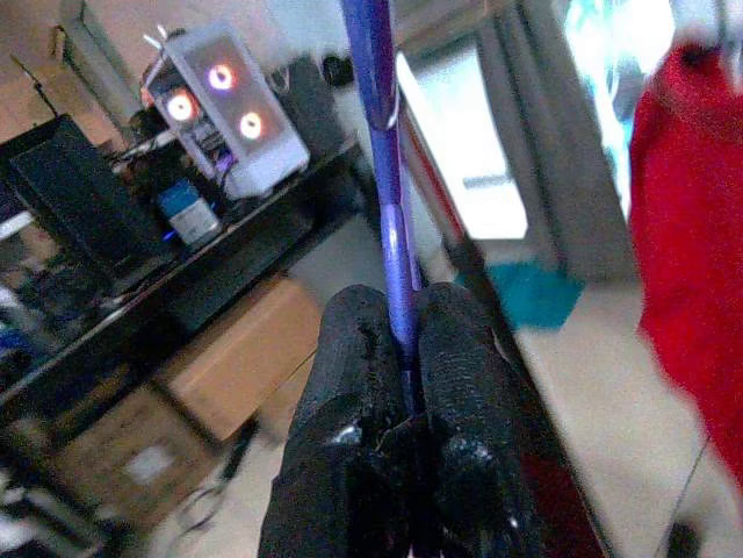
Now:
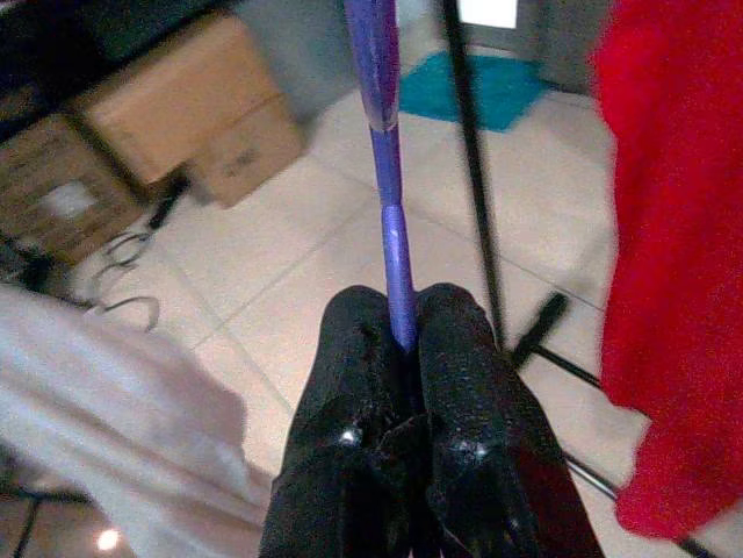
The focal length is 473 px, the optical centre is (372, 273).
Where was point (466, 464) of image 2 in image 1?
on the gripper
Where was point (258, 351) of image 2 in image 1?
out of view
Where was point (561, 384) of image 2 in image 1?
out of view
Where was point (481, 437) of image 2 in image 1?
on the gripper
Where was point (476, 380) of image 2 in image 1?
on the gripper
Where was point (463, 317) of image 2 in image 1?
on the gripper
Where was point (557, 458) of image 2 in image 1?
on the gripper
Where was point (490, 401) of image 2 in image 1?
on the gripper
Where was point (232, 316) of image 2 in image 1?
out of view
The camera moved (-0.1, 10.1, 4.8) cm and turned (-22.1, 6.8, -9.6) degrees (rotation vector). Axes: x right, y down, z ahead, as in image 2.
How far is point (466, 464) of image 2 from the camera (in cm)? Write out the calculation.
In image 1: it moves with the camera, so can't triangulate
Depth by eye ≈ 5.6 cm
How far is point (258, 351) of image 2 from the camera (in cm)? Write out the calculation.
In image 1: out of view, so can't triangulate
Depth by eye ≈ 104.3 cm
